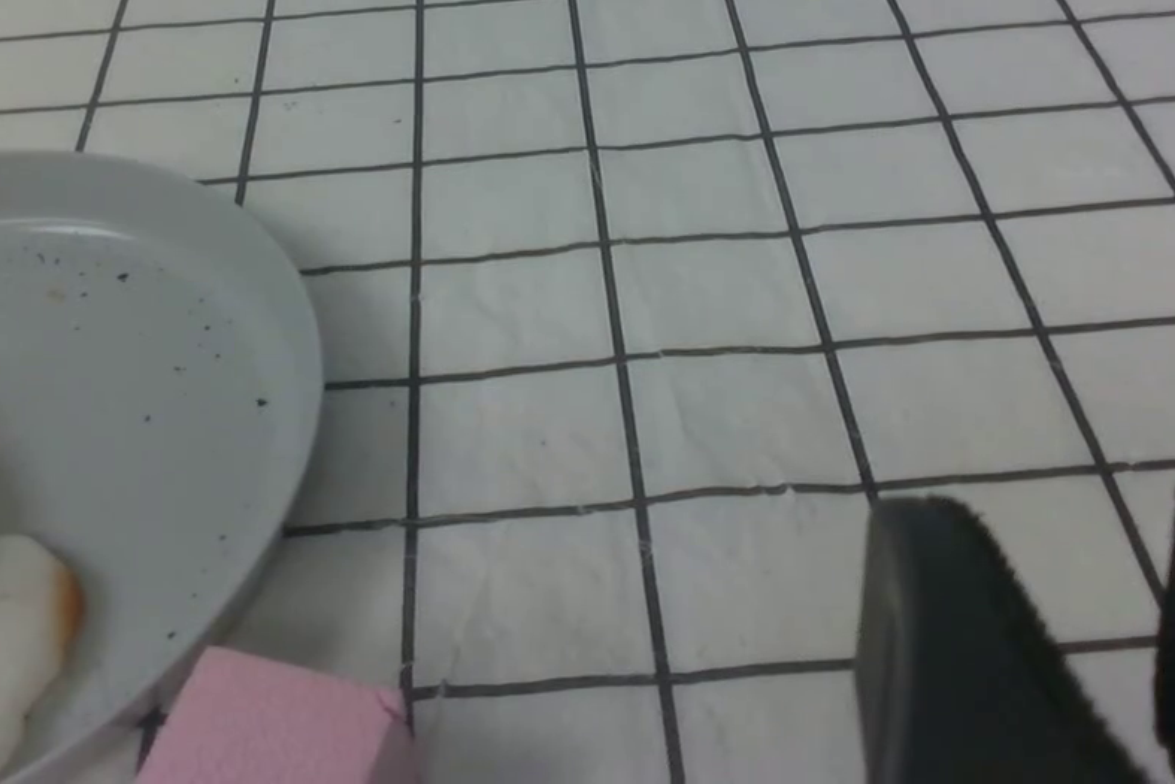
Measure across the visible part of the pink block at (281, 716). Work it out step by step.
Physical size ≈ 3.7 cm
Edge pixels: (167, 716), (402, 716)
Size in the image = 402 - 167 = 235 px
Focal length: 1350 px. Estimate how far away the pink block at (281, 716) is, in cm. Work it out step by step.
Distance = focal length * physical size / size in the image = 1350 * 3.7 / 235 = 21.3 cm
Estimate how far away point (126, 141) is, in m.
0.38
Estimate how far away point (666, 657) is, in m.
0.25
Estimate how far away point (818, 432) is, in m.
0.29
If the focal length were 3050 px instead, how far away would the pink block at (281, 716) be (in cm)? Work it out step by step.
Distance = focal length * physical size / size in the image = 3050 * 3.7 / 235 = 48.0 cm
